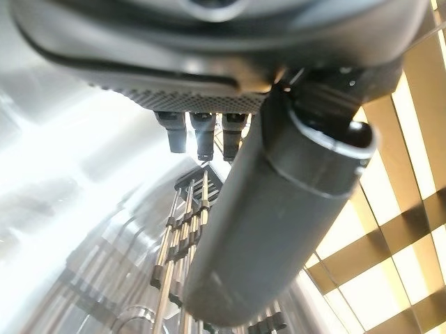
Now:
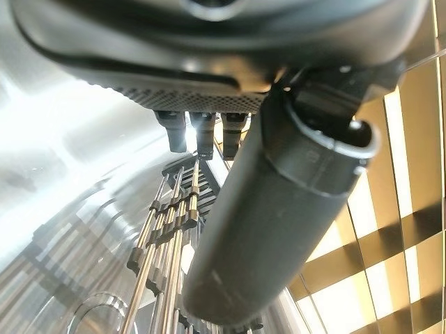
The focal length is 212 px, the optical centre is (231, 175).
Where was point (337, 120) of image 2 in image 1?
on the gripper
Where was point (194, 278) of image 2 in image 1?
on the gripper
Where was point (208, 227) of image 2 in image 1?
on the gripper
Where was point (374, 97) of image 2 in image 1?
on the gripper
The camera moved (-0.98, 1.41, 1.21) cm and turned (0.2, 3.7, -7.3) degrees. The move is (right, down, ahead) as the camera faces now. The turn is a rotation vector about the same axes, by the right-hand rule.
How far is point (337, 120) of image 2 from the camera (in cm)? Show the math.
Same point in image 1: it moves with the camera, so can't triangulate
Depth ≈ 5.3 cm
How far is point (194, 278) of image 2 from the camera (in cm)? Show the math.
Same point in image 1: it moves with the camera, so can't triangulate
Depth ≈ 7.4 cm
